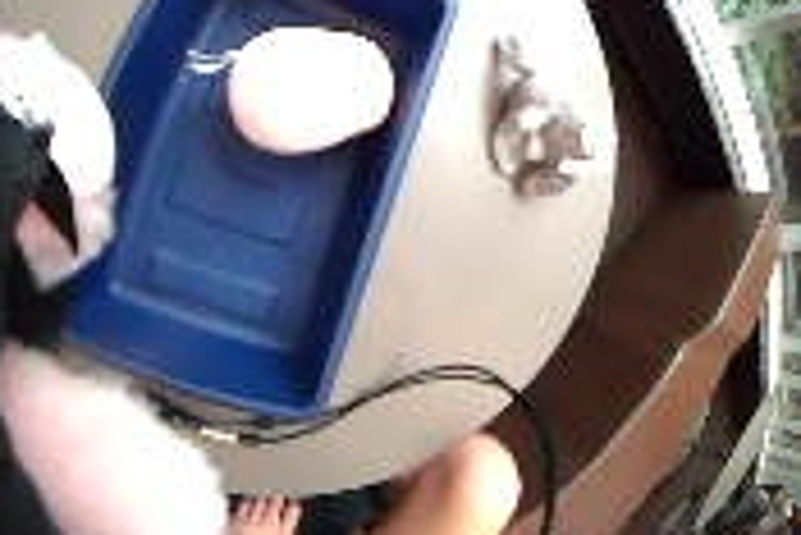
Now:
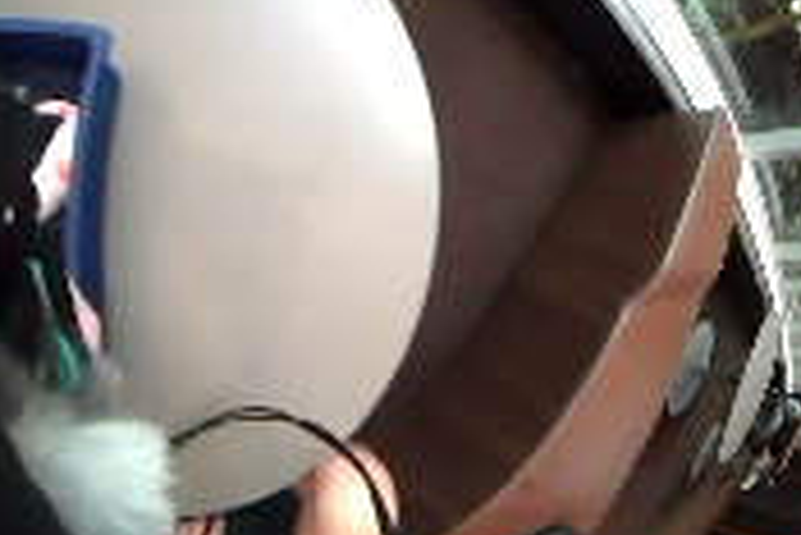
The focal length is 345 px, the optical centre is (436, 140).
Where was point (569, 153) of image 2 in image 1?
[638, 210]
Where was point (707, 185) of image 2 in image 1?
[756, 258]
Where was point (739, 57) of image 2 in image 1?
[783, 152]
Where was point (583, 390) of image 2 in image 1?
[640, 415]
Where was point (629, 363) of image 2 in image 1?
[673, 400]
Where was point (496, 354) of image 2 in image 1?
[554, 378]
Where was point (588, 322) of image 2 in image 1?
[647, 358]
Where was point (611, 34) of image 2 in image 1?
[695, 112]
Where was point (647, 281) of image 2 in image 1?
[703, 329]
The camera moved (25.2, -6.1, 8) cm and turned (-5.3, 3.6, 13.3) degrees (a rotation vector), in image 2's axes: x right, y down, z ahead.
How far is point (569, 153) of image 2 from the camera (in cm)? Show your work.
Match in image 1: (638, 210)
Lens distortion: too large to triangulate
Depth by eye ~ 116.9 cm
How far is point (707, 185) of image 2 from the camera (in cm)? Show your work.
Match in image 1: (756, 258)
Lens distortion: too large to triangulate
Depth by eye ~ 78.0 cm
